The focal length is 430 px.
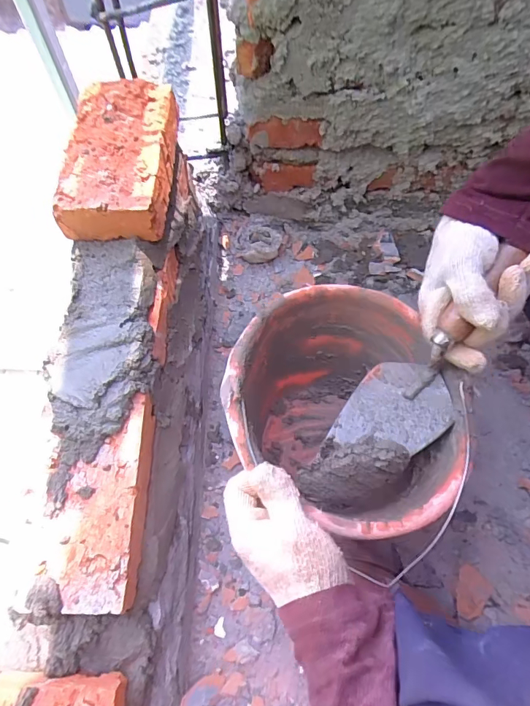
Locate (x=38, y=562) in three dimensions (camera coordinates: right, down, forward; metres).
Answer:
(-0.189, 0.175, 0.355)

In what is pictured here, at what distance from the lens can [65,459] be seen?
0.383m

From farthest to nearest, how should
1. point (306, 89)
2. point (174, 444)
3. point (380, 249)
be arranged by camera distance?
point (380, 249)
point (306, 89)
point (174, 444)

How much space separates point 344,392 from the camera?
55.9 cm

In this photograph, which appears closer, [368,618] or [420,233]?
[368,618]

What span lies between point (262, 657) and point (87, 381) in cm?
35.7

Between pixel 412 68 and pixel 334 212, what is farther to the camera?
pixel 334 212

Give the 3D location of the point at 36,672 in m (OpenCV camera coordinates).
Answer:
(-0.190, 0.265, 0.354)

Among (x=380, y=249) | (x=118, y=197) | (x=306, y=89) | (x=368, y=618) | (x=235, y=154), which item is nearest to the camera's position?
(x=368, y=618)

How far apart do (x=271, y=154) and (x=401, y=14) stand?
0.219 m

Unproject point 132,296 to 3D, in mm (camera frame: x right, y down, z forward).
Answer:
(-133, -57, 427)

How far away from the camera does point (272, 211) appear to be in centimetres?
68.1

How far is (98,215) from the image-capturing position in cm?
41.7

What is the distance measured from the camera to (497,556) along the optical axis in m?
0.510

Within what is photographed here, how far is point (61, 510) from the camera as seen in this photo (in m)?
0.369

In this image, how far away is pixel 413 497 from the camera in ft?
1.300

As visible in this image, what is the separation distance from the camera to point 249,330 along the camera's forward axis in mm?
422

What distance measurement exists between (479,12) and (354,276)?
340mm

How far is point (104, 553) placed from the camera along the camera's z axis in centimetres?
35.6

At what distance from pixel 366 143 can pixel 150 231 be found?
0.326 meters

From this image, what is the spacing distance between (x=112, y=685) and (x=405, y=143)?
662mm

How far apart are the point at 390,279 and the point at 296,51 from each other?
0.338 meters
